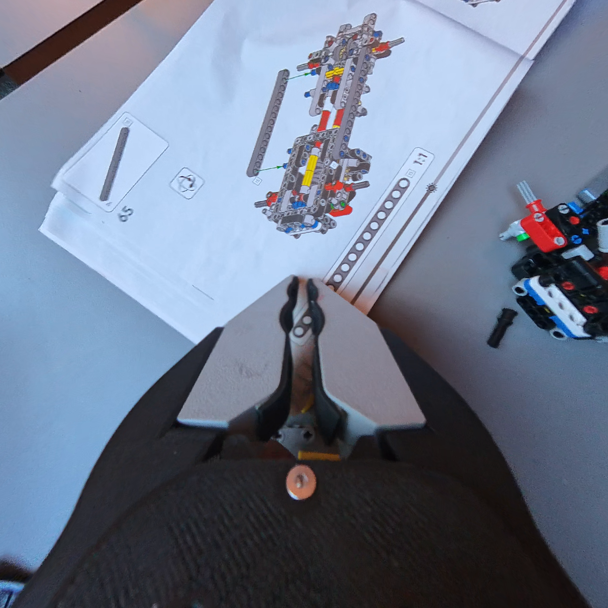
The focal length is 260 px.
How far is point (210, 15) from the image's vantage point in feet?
0.580

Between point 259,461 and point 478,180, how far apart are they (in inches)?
8.20

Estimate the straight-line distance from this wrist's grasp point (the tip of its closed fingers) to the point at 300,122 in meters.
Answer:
0.103

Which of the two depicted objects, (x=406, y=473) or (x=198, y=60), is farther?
(x=198, y=60)

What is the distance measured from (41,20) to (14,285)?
0.198 meters

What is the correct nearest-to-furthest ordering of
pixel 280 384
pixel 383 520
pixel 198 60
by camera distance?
pixel 383 520
pixel 280 384
pixel 198 60

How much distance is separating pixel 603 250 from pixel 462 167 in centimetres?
8.6

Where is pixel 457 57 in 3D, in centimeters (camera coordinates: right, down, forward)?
(10.7, -17.1, 17.7)

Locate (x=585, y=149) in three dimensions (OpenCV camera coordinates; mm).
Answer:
(195, -107, 177)

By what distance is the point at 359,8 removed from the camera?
18.2cm

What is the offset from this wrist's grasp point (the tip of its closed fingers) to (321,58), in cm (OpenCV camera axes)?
(1.2, -14.9, 1.8)

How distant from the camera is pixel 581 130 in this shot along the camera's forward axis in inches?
7.08

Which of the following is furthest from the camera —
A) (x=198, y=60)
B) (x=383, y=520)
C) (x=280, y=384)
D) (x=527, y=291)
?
(x=198, y=60)

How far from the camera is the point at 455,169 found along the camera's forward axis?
161 millimetres

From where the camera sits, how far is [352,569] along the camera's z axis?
40 millimetres

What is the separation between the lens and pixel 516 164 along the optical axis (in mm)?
174

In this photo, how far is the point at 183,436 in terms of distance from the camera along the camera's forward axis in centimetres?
6.2

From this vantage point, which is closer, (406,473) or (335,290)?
(406,473)

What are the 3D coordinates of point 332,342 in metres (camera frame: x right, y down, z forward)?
(0.010, 0.013, 0.089)

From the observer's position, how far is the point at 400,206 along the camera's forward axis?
0.161 meters

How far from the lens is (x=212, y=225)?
0.154 metres

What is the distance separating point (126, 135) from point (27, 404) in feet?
0.549

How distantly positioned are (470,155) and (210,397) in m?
0.199

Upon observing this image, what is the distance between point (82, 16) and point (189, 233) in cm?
19.4

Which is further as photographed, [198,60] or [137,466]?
[198,60]

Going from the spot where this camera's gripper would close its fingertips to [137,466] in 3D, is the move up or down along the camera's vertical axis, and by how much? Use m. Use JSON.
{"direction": "down", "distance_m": 0.050}

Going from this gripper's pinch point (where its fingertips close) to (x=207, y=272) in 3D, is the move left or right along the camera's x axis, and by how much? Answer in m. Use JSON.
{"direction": "left", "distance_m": 0.057}
